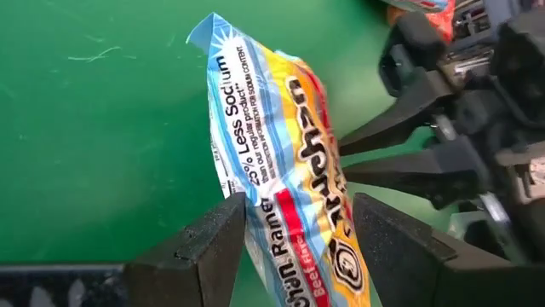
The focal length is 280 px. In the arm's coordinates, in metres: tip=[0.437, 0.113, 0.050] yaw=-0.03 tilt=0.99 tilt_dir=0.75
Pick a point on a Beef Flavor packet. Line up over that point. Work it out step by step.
Beef Flavor packet: pixel (275, 153)
Where the gripper would land: (300, 204)
Error right in the picture ≈ -0.012 m
Error up in the picture ≈ 0.019 m
Picture right, in the arm's axes = (cos(yaw), sin(yaw)) = (cos(-0.03), sin(-0.03)) = (1.000, -0.030)
Picture up, in the arm's axes = (-sin(yaw), cos(yaw)) = (0.030, 1.000)
Move = error right × picture right + error up × picture up = -0.012 × (1.000, -0.030) + 0.019 × (0.030, 1.000) = (-0.011, 0.019) m
New position = tip + move = (0.437, 0.113) + (-0.011, 0.019) = (0.426, 0.132) m
Distance to move = √((-0.011)² + 0.019²) = 0.022 m
Lined up before the move (within 0.02 m)? 0.022 ≥ 0.02, so no
